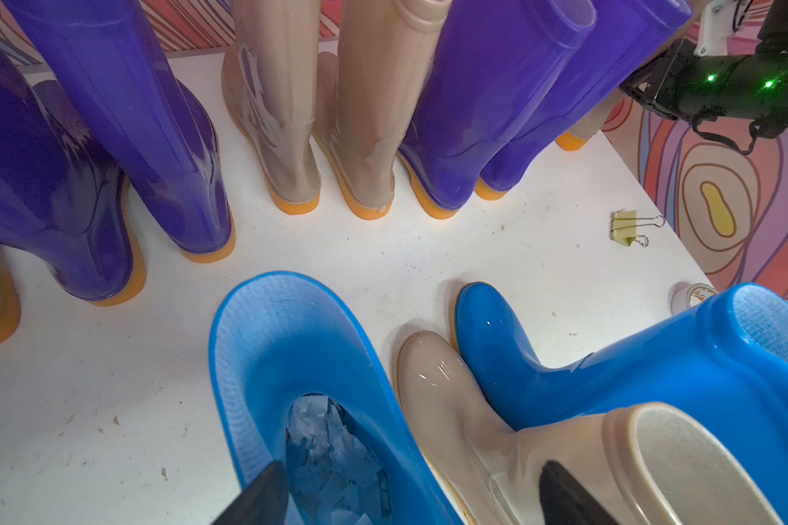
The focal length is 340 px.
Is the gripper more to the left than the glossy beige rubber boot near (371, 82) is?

No.

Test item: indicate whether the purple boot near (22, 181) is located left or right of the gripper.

Left.

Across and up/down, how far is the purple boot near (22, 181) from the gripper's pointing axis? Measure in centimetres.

22.8 centimetres left / 5.1 centimetres up.

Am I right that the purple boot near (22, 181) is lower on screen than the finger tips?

No.

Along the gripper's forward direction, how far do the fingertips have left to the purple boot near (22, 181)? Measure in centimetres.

14.3 centimetres.

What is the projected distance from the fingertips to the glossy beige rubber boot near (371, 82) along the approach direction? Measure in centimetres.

25.7 centimetres.

